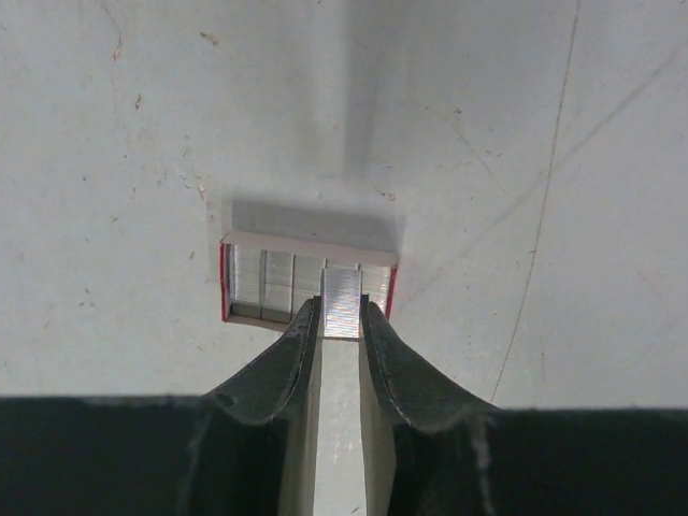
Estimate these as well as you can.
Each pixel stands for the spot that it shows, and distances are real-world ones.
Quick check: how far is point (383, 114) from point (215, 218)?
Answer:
0.078 m
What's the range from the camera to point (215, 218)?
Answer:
0.187 m
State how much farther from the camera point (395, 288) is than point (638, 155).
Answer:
0.033 m
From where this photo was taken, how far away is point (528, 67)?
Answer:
0.148 m
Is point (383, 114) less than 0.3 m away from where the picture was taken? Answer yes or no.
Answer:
Yes
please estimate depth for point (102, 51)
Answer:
0.168 m
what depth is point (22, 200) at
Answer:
0.198 m
